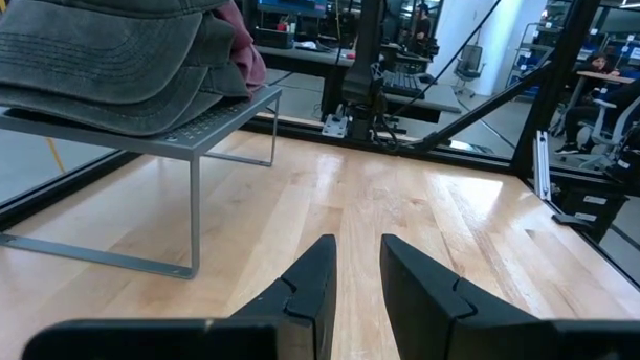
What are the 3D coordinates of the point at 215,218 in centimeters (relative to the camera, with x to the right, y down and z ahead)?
(-13.4, 4.9, 43.5)

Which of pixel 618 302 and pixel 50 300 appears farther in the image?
pixel 618 302

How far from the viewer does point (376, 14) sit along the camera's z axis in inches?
25.48

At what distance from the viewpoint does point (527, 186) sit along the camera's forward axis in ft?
2.296

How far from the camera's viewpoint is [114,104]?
26.2 cm

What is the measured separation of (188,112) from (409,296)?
30.0 centimetres

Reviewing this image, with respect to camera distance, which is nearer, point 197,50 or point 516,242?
point 197,50

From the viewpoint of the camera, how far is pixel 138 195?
1.520 ft

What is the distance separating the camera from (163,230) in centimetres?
39.5

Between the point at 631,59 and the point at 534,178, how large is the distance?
4990 millimetres

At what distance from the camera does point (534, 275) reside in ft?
1.347

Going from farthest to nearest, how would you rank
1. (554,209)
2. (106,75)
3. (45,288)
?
(554,209) > (45,288) > (106,75)

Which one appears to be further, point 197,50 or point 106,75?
point 197,50

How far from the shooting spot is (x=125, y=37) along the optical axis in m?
0.267

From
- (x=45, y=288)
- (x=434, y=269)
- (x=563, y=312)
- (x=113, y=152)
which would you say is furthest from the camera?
(x=113, y=152)

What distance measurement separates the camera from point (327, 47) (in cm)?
136.0

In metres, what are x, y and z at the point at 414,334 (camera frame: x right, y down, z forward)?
(0.021, 0.035, 0.075)

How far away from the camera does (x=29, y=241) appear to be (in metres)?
0.348

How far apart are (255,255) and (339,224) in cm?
13.4

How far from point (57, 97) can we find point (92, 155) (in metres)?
0.301

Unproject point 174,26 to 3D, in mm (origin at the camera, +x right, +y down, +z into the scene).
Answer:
(-123, -129, 288)

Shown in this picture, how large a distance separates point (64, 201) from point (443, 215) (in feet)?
1.722

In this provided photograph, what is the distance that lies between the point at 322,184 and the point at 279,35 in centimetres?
79.7
